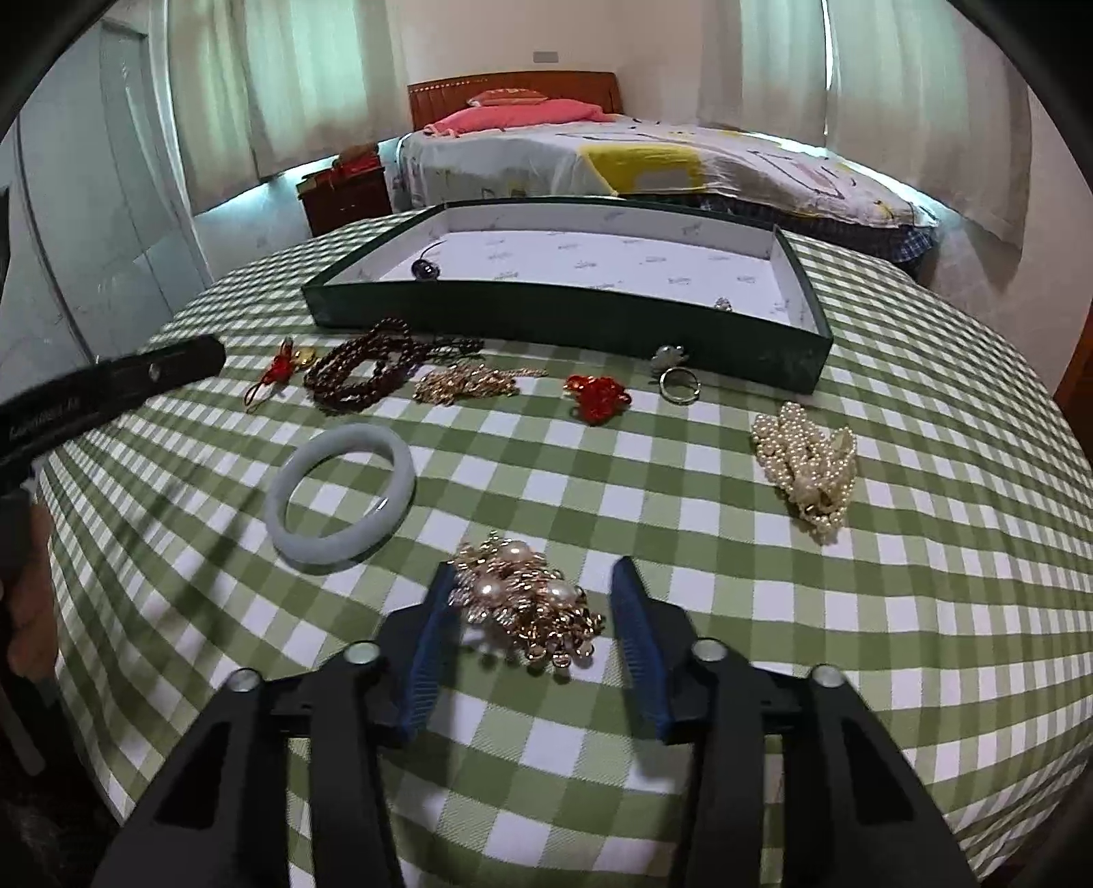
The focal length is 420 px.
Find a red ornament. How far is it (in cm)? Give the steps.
Position in the image: (601, 396)
Edge pixels: (590, 376), (611, 416)
Apparent size = √((611 − 590)² + (416 − 376)²) = 45 px
Physical size ≈ 1.9 cm
Distance = focal length × physical size ÷ apparent size = 420 × 1.9 ÷ 45 = 17.7 cm
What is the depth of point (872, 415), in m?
0.165
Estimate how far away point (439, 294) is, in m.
0.214
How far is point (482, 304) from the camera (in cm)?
21.0
